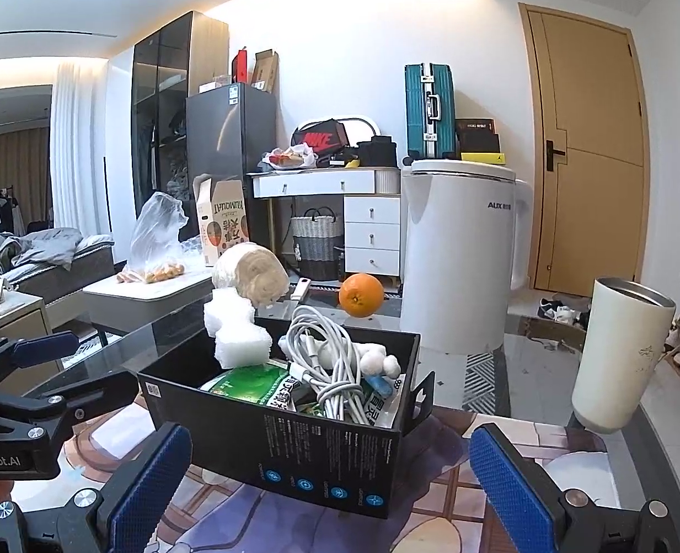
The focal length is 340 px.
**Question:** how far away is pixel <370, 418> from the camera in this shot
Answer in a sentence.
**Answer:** The distance from the camera to pixel <370, 418> is 0.22 m.

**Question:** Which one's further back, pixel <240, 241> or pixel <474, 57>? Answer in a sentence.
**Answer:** Of pixel <240, 241> and pixel <474, 57>, the one with the larger depth is pixel <474, 57>.

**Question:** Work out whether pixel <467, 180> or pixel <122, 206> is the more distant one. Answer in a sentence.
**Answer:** Of pixel <467, 180> and pixel <122, 206>, the camera is farther from pixel <122, 206>.

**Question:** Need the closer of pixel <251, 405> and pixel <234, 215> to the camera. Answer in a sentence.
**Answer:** Of pixel <251, 405> and pixel <234, 215>, nearest the camera position is pixel <251, 405>.

